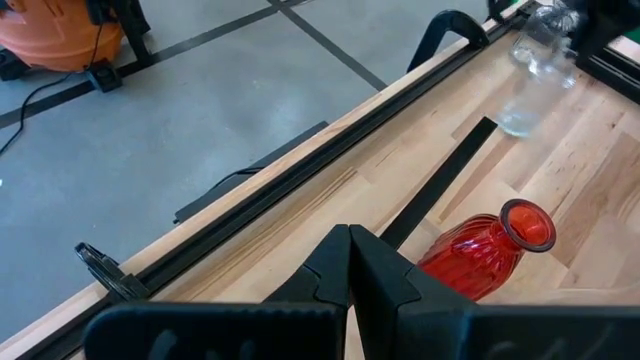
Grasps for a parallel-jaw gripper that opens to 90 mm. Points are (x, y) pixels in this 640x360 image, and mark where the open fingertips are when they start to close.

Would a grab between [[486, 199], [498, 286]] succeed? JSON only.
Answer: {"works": true}

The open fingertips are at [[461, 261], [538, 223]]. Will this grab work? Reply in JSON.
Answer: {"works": true}

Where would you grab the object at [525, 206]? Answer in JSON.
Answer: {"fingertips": [[474, 206], [529, 278]]}

